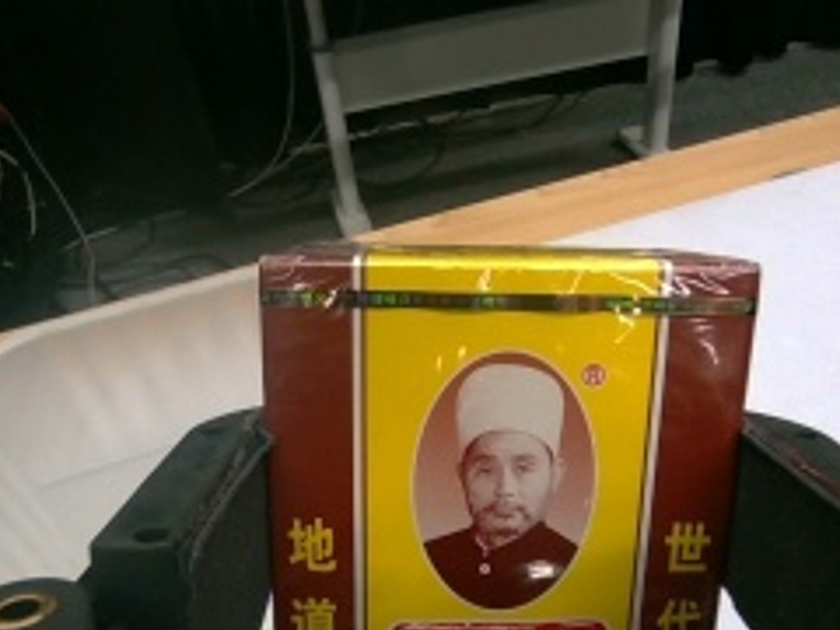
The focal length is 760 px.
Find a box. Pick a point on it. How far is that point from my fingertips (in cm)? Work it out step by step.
Where the fingertips would meet: pixel (488, 470), depth: about 11.4 cm
Box: pixel (502, 383), depth: about 8.8 cm
Forward = object depth - fingertip depth = 8.8 - 11.4 = -2.6 cm
Right of the fingertips: about -0.1 cm
Down from the fingertips: about -1.2 cm
Straight-line distance = sqrt(forward^2 + right^2 + down^2) = sqrt((-2.6)^2 + (-0.1)^2 + (-1.2)^2) = 2.9 cm
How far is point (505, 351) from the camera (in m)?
0.088
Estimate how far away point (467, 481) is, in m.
0.091
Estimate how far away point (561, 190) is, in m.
0.481
